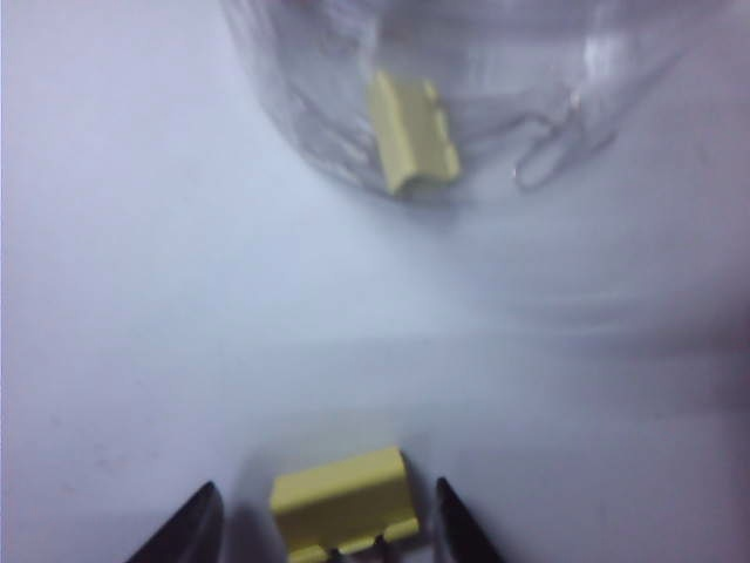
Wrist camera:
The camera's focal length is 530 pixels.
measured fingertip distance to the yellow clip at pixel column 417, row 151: 7.0cm
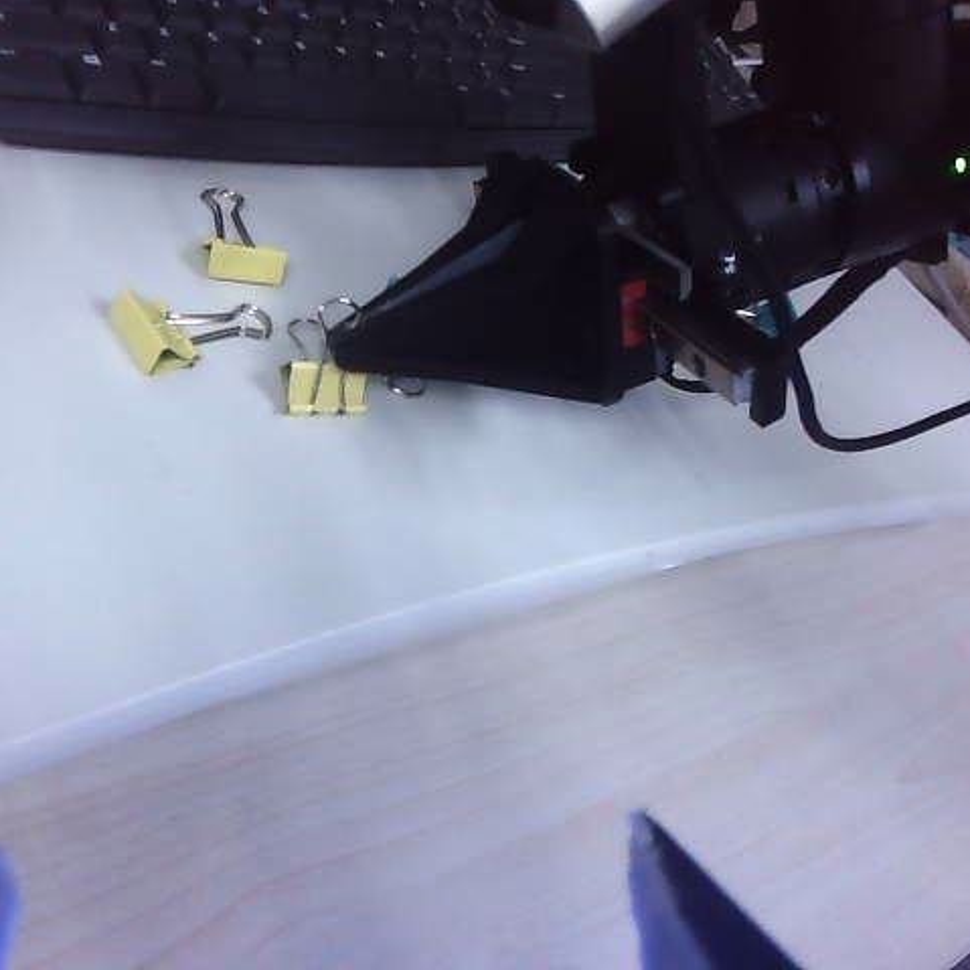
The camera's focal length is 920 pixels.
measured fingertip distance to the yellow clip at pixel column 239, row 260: 24.1cm
